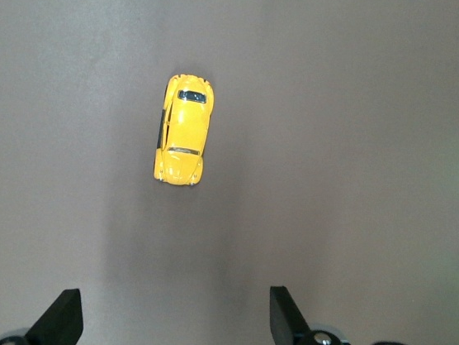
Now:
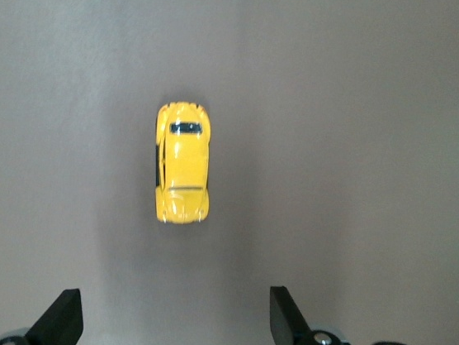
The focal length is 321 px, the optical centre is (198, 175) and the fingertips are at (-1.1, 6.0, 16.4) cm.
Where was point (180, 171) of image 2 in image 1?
[181, 134]
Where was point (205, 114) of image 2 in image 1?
[211, 89]
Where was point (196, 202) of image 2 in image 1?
[191, 165]
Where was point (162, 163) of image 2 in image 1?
[166, 125]
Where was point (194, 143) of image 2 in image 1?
[197, 111]
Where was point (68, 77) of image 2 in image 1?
[93, 36]
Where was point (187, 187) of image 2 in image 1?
[185, 149]
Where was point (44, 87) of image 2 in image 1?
[71, 41]
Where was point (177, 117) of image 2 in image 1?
[186, 85]
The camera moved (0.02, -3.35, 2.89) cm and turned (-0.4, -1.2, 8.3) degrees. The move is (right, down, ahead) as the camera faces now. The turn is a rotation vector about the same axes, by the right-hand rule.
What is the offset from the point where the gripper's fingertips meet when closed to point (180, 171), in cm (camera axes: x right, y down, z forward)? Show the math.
Same point in image 1: (181, 134)
Lens distortion: small
Without the rotation = (181, 134) rotated by (0.4, 1.2, -8.3) degrees = (182, 134)
Disparity in y = 134 - 171 = -37 px
Pixels from centre = 134 - 175 = -41 px
Depth = (focal length × move down - pixels from centre × move ahead) / disparity = (321 × (-3.35) - (-41) × 2.89) / (-37) = (-1075.35 - (-118.49)) / (-37) = -956.86 / (-37) = 25.9 cm
Right of the camera = (x - centre x) × depth / focal length = (180 - 198) × 25.9 / 321 = -1.5 cm
Down from the camera = (y - centre y) × depth / focal length = (171 - 175) × 25.9 / 321 = -0.3 cm
From the fingertips = (right, down, depth) - fingertips = (-1.5, -0.3, 25.9) - (-1.1, 6.0, 16.4) = (-0.4, -6.3, 9.5) cm
Between the fingers? no
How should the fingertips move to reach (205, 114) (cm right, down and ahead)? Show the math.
Same point in image 1: (211, 89)
Lens distortion: small
Without the rotation = (211, 89) rotated by (0.4, 1.2, -8.3) degrees = (205, 85)
Disparity in y = 85 - 114 = -29 px
Pixels from centre = 85 - 175 = -90 px
Depth = (focal length × move down - pixels from centre × move ahead) / disparity = (321 × (-3.35) - (-90) × 2.89) / (-29) = (-1075.35 - (-260.1)) / (-29) = -815.25 / (-29) = 28.1 cm
Right of the camera = (x - centre x) × depth / focal length = (205 - 198) × 28.1 / 321 = 0.6 cm
Down from the camera = (y - centre y) × depth / focal length = (114 - 175) × 28.1 / 321 = -5.3 cm
From the fingertips = (right, down, depth) - fingertips = (0.6, -5.3, 28.1) - (-1.1, 6.0, 16.4) = (1.7, -11.3, 11.7) cm
Between the fingers? no
